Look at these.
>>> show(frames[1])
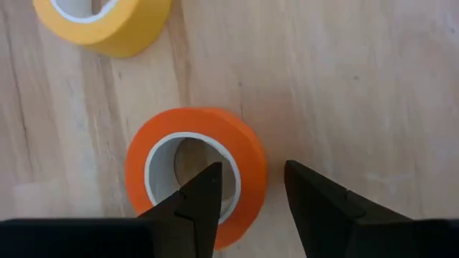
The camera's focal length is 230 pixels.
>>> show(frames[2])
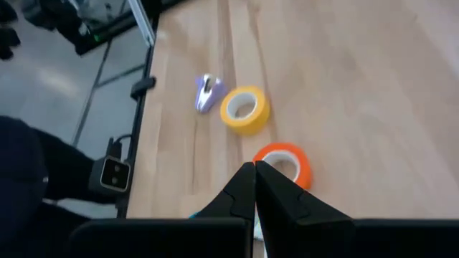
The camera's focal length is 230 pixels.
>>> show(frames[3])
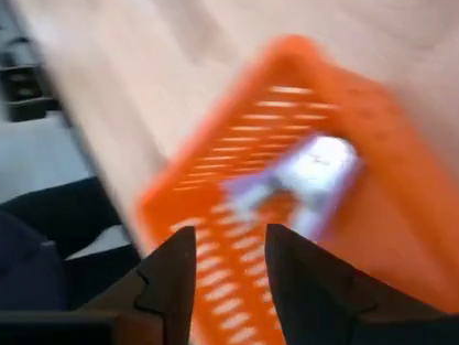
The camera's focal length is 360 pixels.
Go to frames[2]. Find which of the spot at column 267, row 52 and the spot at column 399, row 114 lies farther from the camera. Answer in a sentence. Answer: Between the spot at column 267, row 52 and the spot at column 399, row 114, the object deeper in the scene is the spot at column 267, row 52.
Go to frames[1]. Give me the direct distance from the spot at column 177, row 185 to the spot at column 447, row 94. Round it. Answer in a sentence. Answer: The distance from the spot at column 177, row 185 to the spot at column 447, row 94 is 0.13 meters.
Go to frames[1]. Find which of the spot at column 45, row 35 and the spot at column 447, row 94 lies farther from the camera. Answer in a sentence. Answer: Measured from the camera, the farther of the spot at column 45, row 35 and the spot at column 447, row 94 is the spot at column 45, row 35.
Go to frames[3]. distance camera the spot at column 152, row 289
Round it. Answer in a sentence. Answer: The distance between the lens and the spot at column 152, row 289 is 0.06 meters.
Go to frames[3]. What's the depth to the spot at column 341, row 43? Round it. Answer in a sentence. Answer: Judging by eye, the spot at column 341, row 43 is 0.14 meters from the camera.
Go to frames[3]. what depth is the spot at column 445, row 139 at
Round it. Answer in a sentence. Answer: The spot at column 445, row 139 is at a depth of 0.12 meters.
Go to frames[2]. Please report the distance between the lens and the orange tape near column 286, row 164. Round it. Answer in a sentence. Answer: From where the picture was taken, the orange tape near column 286, row 164 is about 0.26 meters away.
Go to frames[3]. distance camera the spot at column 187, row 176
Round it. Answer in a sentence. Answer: Along the camera's viewing axis, the spot at column 187, row 176 is 0.15 meters out.
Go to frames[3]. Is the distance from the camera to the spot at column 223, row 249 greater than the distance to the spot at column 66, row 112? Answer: No.
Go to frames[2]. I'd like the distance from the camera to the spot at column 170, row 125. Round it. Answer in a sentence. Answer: The distance between the camera and the spot at column 170, row 125 comes out to 0.37 meters.
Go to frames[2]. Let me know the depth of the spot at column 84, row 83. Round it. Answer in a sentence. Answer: The distance from the camera to the spot at column 84, row 83 is 2.42 meters.
